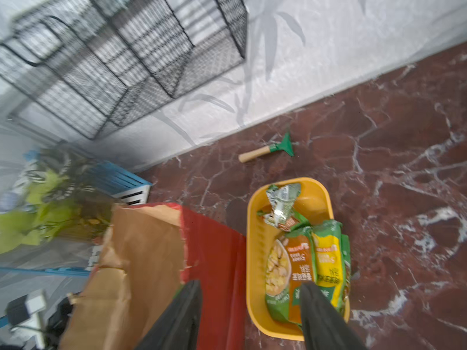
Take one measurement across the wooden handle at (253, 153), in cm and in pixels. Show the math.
True span ≈ 8.9 cm
Edges: (239, 159), (269, 148)
Apparent span = √((269 - 239)² + (159 - 148)²) = 32 px
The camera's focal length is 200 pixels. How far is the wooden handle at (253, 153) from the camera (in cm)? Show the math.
Depth = focal length × true span / apparent span = 200 × 8.9 / 32 = 55.6 cm
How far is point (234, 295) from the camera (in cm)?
36.1
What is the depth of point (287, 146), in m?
0.510
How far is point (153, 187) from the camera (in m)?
0.717
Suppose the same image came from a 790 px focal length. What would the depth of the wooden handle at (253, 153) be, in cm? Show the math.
Depth = focal length × true span / apparent span = 790 × 8.9 / 32 = 219.7 cm
